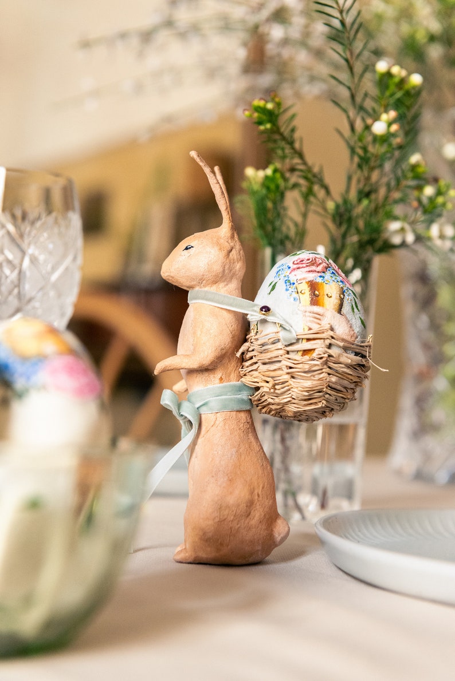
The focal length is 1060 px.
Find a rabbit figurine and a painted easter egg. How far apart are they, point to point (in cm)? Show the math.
Rabbit figurine: at (219, 434), depth ~ 45.7 cm
Painted easter egg: at (314, 343), depth ~ 43.5 cm
Difference in the image plane ~ 5.5 cm
Depth difference = 45.7 - 43.5 = 2.2 cm
Straight-line distance = sqrt(difference in the image plane**2 + depth difference**2) = sqrt(5.5**2 + 2.2**2) = 5.9 cm
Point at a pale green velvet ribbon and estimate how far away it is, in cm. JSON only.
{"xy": [192, 419], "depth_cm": 45.8}
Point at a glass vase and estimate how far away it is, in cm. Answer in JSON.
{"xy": [320, 448], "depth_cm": 60.9}
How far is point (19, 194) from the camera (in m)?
0.576
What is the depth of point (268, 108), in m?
0.544
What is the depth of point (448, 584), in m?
0.398
